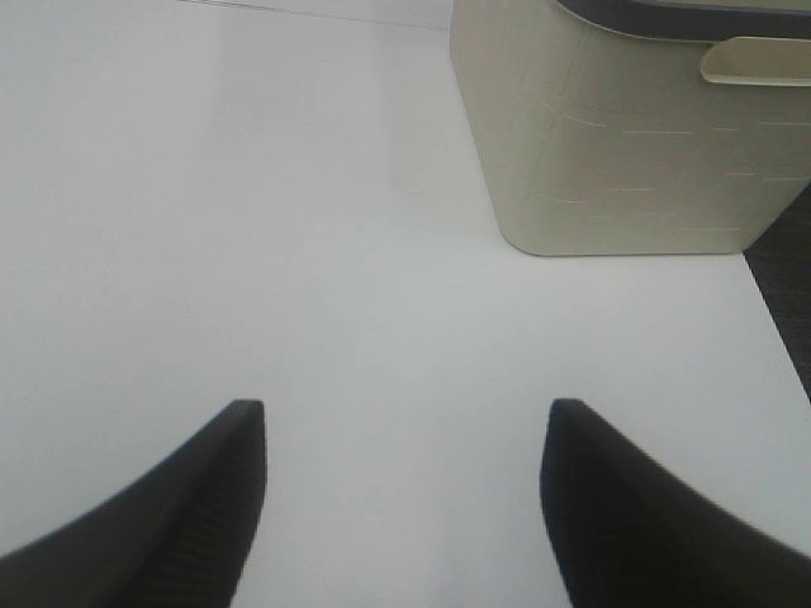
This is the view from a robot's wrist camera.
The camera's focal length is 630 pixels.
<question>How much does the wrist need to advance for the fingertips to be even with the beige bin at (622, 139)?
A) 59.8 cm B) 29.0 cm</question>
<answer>B)</answer>
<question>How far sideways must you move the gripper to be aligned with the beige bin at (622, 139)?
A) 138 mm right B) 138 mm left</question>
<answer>A)</answer>
